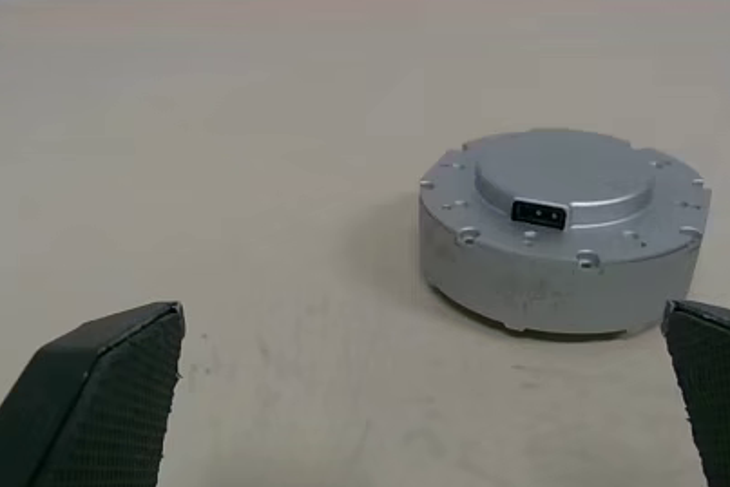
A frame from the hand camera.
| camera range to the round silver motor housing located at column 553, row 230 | 7.5 in |
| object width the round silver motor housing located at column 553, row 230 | 3.0 in |
